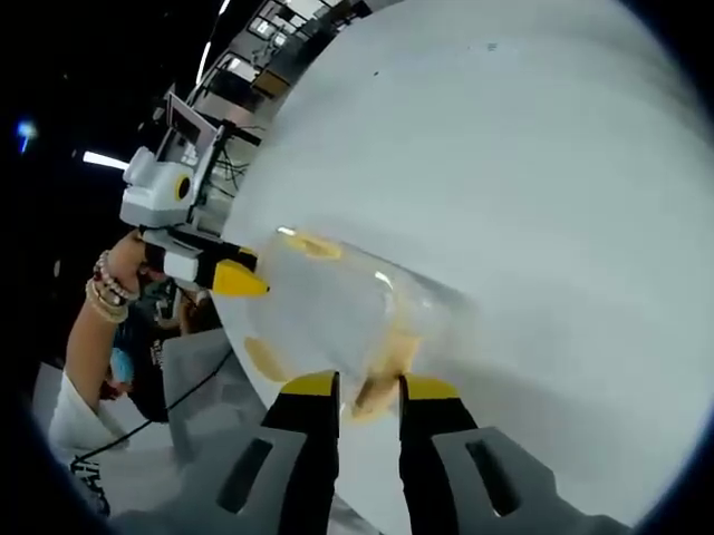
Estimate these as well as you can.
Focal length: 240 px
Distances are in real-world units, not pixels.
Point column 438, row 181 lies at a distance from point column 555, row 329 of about 156 mm.
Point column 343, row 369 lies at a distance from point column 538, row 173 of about 243 mm.
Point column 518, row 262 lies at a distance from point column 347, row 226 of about 179 mm.
